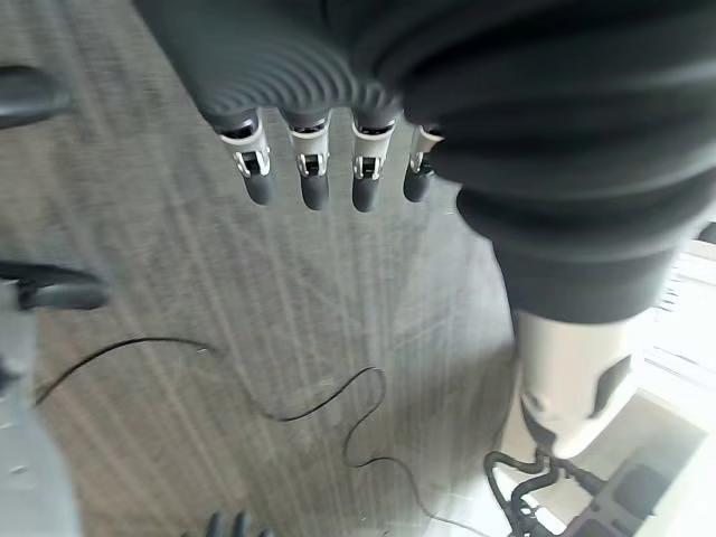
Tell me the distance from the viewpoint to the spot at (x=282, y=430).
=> about 102.2 cm
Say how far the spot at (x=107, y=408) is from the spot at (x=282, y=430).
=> about 45.1 cm
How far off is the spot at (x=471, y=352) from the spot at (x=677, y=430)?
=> about 79.2 cm
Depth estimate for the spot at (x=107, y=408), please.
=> about 71.2 cm
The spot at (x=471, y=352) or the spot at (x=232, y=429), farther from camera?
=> the spot at (x=471, y=352)
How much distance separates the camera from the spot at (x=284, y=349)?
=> about 91.1 cm
